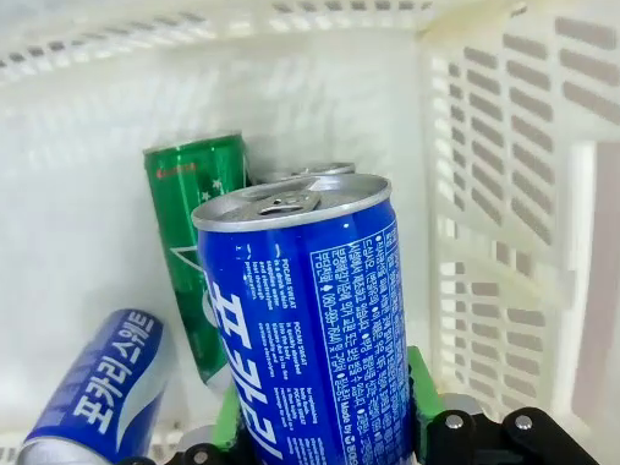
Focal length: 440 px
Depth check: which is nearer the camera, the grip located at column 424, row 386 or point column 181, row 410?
The grip located at column 424, row 386.

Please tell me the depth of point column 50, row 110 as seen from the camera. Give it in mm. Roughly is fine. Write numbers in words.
Two hundred twenty-four millimetres.

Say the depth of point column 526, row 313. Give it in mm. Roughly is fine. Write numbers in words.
One hundred sixty-nine millimetres.

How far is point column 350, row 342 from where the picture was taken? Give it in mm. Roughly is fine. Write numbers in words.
One hundred millimetres.

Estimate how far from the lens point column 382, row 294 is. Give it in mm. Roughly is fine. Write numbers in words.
One hundred four millimetres.

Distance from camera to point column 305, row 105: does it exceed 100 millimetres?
Yep.

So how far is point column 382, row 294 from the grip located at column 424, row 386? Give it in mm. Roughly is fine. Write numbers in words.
Forty-one millimetres.

